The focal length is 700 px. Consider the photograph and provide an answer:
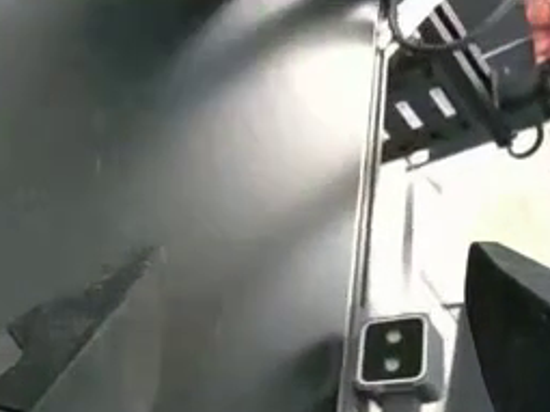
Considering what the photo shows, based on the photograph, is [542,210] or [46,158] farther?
[542,210]

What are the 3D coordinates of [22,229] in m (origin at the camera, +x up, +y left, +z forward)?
(-0.009, 0.102, 0.282)

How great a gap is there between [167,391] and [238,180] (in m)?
0.134

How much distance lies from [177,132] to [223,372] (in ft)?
0.417

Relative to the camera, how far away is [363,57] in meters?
0.604

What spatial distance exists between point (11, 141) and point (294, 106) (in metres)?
0.236

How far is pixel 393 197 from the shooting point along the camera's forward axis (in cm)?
286.7

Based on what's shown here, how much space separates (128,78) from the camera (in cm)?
35.7

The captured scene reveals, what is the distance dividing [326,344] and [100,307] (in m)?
0.370

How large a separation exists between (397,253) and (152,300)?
2716 millimetres

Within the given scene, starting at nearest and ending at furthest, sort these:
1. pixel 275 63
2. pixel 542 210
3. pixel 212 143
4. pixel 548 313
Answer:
pixel 548 313, pixel 212 143, pixel 275 63, pixel 542 210

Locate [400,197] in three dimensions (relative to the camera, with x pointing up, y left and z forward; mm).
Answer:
(41, -517, 2917)

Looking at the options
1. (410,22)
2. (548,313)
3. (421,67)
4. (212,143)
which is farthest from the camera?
(421,67)

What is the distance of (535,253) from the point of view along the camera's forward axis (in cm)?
391.7

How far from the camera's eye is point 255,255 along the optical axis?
40.3 cm

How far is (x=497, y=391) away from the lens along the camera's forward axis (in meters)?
0.099

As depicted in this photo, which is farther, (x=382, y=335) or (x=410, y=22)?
(x=410, y=22)

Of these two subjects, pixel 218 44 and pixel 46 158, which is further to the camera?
pixel 218 44

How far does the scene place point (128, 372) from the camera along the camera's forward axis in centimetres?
8.4

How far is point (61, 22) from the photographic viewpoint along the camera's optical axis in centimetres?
32.9

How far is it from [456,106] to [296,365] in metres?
0.513

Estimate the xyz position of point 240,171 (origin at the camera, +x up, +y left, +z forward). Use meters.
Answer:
(0.021, 0.021, 0.414)

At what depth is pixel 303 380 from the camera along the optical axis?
40.9cm
